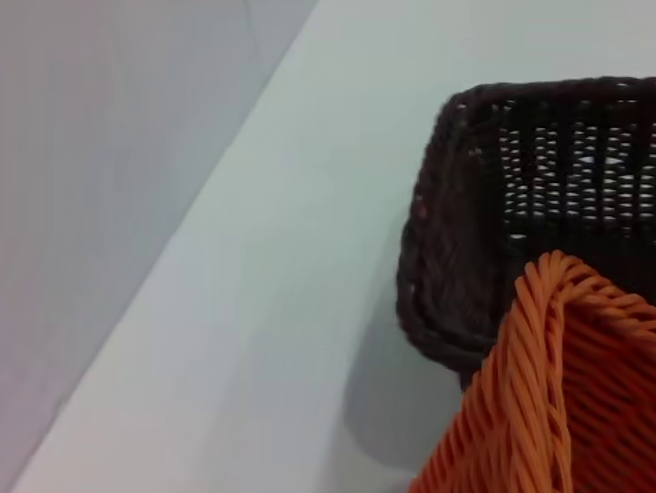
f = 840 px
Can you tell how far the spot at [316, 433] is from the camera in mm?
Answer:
Approx. 435 millimeters
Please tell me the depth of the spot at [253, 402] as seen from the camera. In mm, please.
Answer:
Approx. 457 millimeters
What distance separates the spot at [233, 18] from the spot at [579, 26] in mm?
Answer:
Approx. 284 millimeters
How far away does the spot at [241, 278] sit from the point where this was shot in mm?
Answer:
Approx. 529 millimeters
